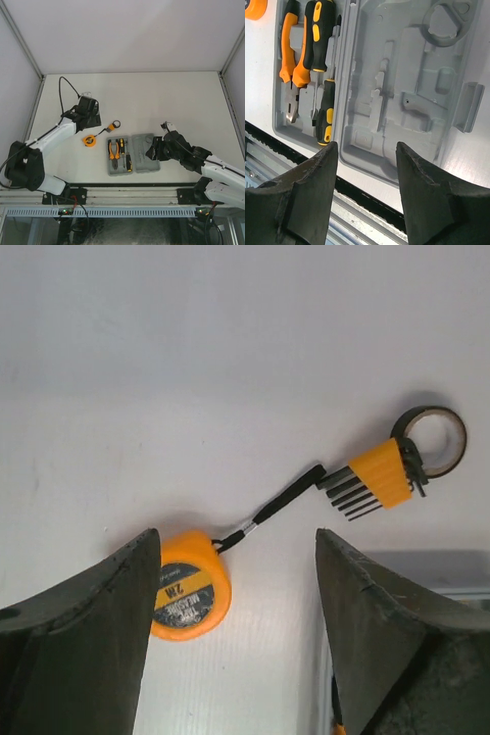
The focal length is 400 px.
* **lateral move to align with the round orange tape measure near (188, 598) (centimeters):** left 3
